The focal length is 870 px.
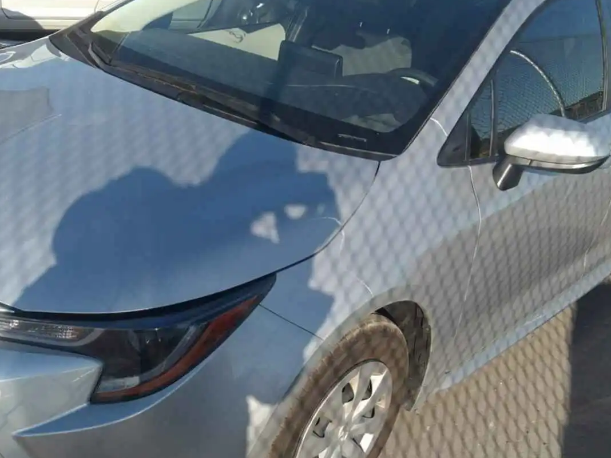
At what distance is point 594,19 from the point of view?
3584 mm

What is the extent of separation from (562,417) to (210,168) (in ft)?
6.39

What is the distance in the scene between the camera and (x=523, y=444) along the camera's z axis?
3303 millimetres

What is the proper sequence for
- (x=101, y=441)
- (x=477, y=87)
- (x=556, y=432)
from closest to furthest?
(x=101, y=441), (x=477, y=87), (x=556, y=432)

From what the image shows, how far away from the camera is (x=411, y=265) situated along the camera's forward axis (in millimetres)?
2506

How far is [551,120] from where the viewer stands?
2.82m

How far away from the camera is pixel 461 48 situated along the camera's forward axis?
115 inches

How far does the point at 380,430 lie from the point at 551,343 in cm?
161

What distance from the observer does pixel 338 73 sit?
9.68 ft

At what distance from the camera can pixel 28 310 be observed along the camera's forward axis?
1.93 metres

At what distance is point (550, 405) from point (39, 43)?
2.51 metres

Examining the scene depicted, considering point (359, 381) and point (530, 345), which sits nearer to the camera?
point (359, 381)

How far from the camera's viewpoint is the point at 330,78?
2.93m

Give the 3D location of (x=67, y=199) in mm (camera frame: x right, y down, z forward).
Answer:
(-615, -77, 2216)

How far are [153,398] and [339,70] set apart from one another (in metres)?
1.44

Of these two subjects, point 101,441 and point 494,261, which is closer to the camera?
point 101,441

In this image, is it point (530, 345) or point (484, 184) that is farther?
point (530, 345)

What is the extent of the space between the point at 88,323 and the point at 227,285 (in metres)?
0.34

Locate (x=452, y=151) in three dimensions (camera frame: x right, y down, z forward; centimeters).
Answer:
(45, -24, 271)

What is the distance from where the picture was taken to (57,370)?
1.89 m

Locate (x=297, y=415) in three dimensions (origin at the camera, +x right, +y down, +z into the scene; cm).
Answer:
(-2, 49, 225)

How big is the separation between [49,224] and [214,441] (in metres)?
0.67

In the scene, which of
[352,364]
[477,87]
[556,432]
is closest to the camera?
[352,364]
